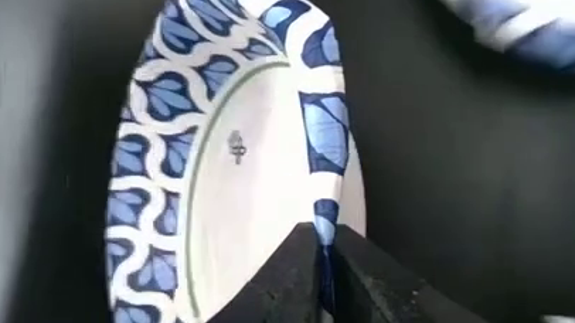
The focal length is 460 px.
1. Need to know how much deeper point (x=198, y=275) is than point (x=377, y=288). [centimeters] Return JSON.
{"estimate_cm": 10.6}
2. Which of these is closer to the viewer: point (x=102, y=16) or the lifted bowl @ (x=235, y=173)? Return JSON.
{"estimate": "lifted bowl @ (x=235, y=173)"}
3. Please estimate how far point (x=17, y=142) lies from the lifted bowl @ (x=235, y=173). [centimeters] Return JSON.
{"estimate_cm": 19.7}
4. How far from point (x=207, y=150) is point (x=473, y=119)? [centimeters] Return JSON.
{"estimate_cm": 12.7}
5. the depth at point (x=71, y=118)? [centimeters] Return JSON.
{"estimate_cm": 28.6}
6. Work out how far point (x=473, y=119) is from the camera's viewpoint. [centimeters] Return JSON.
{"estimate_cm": 22.0}
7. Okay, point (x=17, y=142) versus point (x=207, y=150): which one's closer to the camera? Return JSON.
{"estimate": "point (x=207, y=150)"}
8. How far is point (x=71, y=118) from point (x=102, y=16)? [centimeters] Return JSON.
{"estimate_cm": 6.8}
